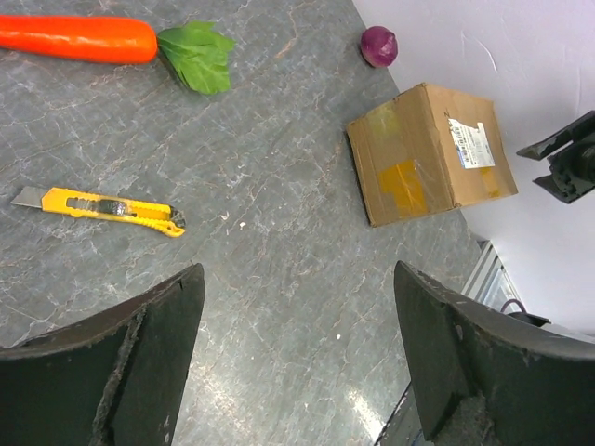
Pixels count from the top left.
If the camera panned right, would the carrot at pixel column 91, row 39's distance from the centre of the view grow?

Yes.

To centre the carrot in the shot, which way should the camera pan, left or right?

Left.

Drag the box at pixel column 429, row 152 horizontally toward the nearest side edge of the frame. Which of its sides is at the back, right or left?

Left.

